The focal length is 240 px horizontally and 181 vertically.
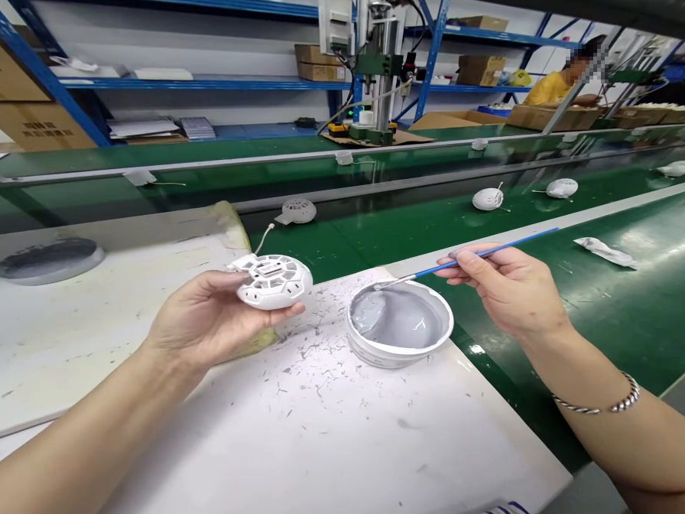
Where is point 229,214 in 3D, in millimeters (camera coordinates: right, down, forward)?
(-205, -103, 467)

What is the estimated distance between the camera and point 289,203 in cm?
47.6

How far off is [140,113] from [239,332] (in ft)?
9.139

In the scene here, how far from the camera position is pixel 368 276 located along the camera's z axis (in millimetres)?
358

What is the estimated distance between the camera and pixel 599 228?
0.475m

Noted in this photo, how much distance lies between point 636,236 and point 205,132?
253.4cm

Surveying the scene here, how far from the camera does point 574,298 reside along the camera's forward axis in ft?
1.081

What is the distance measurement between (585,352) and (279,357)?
283 millimetres

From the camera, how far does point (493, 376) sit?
247 millimetres

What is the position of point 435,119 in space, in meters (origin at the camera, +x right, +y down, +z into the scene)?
(0.636, -1.239, 1.609)

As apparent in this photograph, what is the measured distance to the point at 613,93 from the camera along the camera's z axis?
3.938 ft

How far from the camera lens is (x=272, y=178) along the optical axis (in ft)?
6.463

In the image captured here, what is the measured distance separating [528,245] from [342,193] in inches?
17.44

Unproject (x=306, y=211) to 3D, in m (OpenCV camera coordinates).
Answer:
(-0.067, -0.116, 0.478)

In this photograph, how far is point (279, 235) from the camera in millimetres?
495

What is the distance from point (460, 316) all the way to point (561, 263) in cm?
26.4

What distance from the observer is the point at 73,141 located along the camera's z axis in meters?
1.641
